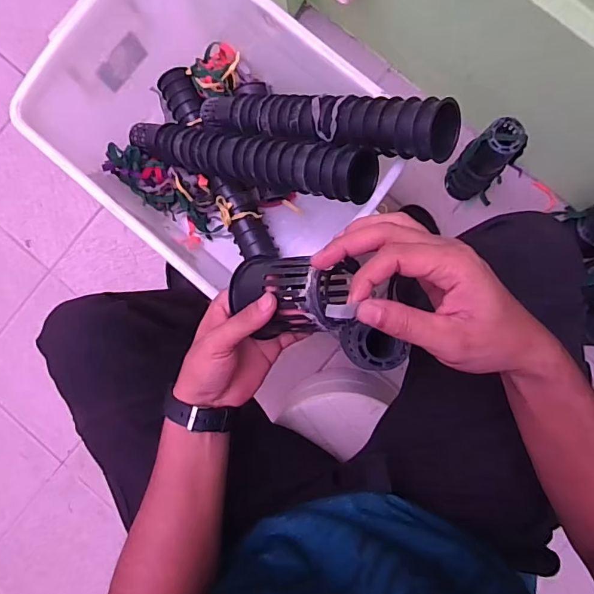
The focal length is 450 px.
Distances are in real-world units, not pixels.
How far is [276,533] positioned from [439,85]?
2.814ft

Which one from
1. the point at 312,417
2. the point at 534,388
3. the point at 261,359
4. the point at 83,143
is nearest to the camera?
the point at 534,388

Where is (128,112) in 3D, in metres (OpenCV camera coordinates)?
(-0.328, -0.359, 0.891)

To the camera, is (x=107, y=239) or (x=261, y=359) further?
(x=107, y=239)

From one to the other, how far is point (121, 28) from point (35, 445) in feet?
2.725

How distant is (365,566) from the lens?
0.351 m

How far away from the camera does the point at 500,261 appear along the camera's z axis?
1.485 ft

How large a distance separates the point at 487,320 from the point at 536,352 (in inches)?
1.87

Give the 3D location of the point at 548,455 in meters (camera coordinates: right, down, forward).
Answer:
(0.198, 0.124, 0.345)

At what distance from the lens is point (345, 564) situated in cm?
36.6

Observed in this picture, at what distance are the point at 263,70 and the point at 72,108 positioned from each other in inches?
13.85

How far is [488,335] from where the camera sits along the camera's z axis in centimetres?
27.9

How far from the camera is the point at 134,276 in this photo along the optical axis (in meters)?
0.978

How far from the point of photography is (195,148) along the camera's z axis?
2.596ft

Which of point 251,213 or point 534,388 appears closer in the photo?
point 534,388

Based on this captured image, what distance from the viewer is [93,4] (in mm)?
717

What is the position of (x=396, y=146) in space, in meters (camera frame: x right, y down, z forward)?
(0.133, -0.201, 0.601)

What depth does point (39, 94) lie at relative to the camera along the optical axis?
0.723 metres

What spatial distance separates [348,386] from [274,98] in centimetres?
49.4

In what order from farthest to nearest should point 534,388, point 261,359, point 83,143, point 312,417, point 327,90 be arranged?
point 83,143 > point 327,90 > point 312,417 > point 261,359 > point 534,388

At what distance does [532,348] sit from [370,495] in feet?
0.753

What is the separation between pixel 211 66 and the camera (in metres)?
0.919

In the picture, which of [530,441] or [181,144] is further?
[181,144]
